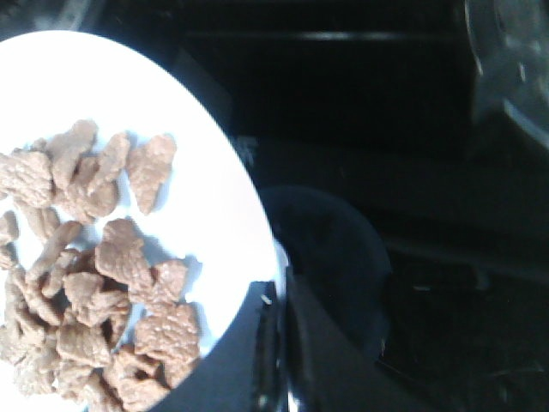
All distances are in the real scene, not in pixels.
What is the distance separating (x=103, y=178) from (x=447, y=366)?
17.1 cm

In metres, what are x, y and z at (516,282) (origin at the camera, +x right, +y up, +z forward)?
(0.110, -0.039, 0.192)

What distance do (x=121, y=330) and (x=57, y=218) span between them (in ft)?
0.15

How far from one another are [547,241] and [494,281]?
0.03 m

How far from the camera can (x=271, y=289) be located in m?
0.10

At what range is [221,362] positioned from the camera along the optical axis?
7.5 centimetres

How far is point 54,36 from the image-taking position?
0.13 meters

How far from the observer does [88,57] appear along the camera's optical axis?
131mm

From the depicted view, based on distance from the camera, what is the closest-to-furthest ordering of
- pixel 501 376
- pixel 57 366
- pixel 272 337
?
pixel 272 337, pixel 57 366, pixel 501 376

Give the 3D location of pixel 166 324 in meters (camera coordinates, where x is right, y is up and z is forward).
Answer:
(-0.034, -0.042, 0.138)

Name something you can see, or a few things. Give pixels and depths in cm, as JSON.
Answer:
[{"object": "plate", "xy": [198, 197], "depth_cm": 13.2}, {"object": "meat", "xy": [87, 275], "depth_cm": 14.3}]

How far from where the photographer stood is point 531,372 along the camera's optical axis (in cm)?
18.5

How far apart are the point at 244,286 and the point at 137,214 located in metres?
0.04

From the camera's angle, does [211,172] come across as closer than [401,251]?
Yes

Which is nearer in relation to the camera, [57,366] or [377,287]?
[57,366]

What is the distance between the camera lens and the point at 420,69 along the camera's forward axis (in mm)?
225

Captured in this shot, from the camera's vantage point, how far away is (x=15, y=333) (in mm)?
151

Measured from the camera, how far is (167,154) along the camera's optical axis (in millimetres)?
134
